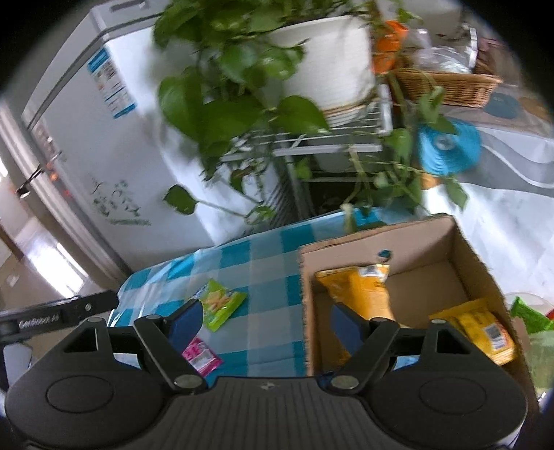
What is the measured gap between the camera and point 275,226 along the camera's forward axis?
67.4 centimetres

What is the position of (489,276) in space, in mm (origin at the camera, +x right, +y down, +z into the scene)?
(214, 50, 207)

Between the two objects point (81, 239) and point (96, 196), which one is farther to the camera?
point (81, 239)

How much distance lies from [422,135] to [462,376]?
35.9cm

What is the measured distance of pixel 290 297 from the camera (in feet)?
1.154

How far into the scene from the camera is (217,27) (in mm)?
207

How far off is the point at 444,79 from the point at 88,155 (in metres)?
0.649

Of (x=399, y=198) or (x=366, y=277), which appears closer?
(x=366, y=277)

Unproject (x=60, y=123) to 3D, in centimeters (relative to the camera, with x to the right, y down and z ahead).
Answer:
(-44.8, -21.9, 39.9)

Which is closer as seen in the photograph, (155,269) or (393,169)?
(393,169)

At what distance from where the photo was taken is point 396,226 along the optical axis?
275mm

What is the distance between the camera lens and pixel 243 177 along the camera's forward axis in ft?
1.756

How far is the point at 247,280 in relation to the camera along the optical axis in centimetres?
40.1

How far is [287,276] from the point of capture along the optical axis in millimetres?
385

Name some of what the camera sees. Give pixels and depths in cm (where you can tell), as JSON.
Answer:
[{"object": "cardboard box", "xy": [454, 246], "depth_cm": 27.9}, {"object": "green packet", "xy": [221, 303], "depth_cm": 35.6}, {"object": "wicker basket", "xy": [446, 83], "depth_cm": 30.9}, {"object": "wire rack", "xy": [330, 141]}, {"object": "yellow packet", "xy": [486, 328], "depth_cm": 17.3}, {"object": "potted vine", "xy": [312, 57], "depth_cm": 27.1}]

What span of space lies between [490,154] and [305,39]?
29.7cm

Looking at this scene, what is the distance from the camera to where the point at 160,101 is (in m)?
0.250

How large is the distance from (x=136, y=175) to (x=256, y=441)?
474 millimetres
